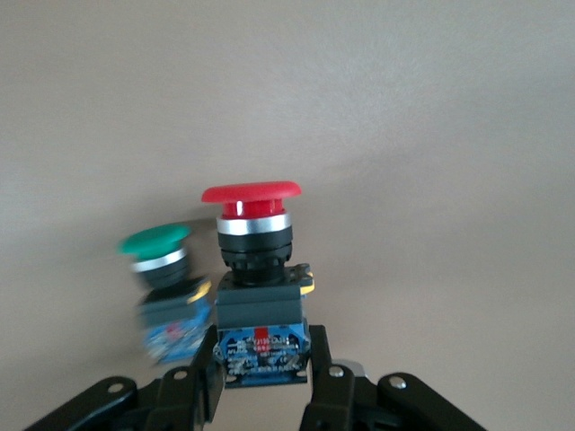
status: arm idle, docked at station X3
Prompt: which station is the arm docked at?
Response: The arm is docked at station X3.

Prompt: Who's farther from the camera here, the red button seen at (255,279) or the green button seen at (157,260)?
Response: green button

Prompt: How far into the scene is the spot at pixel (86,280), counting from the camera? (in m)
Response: 0.230

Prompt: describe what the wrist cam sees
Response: A black gripper is at the bottom of the view with a red mushroom-head button between its fingers, and a blurry green-capped one sits behind it to the left against a plain greyish surface.

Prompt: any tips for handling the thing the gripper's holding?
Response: Grip it by the dark body below the cap, and avoid pressing the cap or squeezing the exposed circuit board.

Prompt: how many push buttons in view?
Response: Two.

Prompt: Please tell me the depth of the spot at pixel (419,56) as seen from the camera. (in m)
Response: 0.211

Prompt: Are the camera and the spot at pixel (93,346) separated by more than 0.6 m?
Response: no

